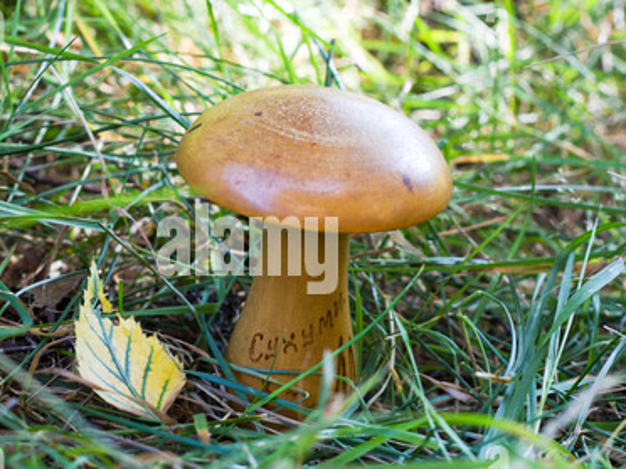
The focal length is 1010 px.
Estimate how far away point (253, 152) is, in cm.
28.0
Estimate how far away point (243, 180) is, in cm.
27.7
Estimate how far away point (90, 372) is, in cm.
29.1
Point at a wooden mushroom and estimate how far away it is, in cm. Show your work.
Position in the image: (308, 184)
Endpoints: (285, 395), (325, 89)
Size in pixels = √((325 - 285)² + (395 - 89)²) = 309 px
Physical size ≈ 8.7 cm
Depth = focal length × physical size / size in pixels = 1010 × 8.7 / 309 = 28.4 cm
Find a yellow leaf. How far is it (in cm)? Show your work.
Position in the image: (125, 358)
Endpoints: (83, 305), (169, 419)
Size in pixels = √((169 - 83)² + (419 - 305)²) = 143 px
Physical size ≈ 4.2 cm
Depth = focal length × physical size / size in pixels = 1010 × 4.2 / 143 = 29.7 cm
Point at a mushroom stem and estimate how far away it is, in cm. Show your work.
Position in the image: (295, 320)
Endpoints: (290, 414), (313, 232)
Size in pixels = √((313 - 290)² + (414 - 232)²) = 183 px
Physical size ≈ 5.9 cm
Depth = focal length × physical size / size in pixels = 1010 × 5.9 / 183 = 32.6 cm
